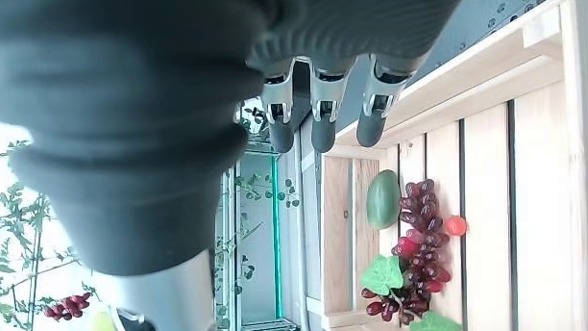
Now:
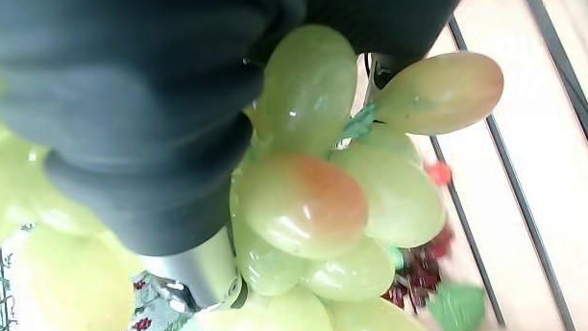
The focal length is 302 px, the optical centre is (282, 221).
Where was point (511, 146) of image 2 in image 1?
[536, 214]
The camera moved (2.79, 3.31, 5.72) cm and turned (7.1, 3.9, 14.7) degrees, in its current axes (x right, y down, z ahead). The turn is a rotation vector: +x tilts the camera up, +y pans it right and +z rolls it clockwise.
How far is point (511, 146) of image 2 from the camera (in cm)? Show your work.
In image 1: (536, 214)
Lens distortion: small
Without the rotation = (536, 214) rotated by (-7.1, -3.9, -14.7) degrees = (496, 192)
Disparity in y = 192 - 146 = 46 px
Pixels from centre = 192 - 221 = -29 px
Depth = (focal length * move down - pixels from centre * move ahead) / disparity = (302 * 3.31 - (-29) * 5.72) / 46 = (999.62 - (-165.88)) / 46 = 1165.5 / 46 = 25.3 cm
